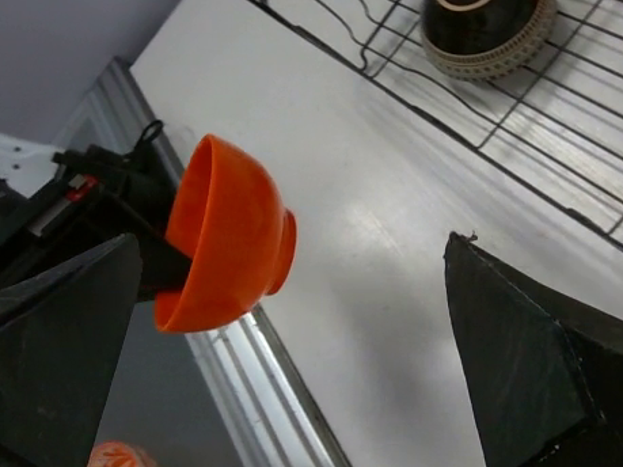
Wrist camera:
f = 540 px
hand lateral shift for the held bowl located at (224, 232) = left 1.4 in
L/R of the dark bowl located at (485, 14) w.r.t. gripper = right
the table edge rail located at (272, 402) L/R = left
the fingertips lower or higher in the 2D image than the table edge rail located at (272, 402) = higher
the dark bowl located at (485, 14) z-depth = 15.9 in
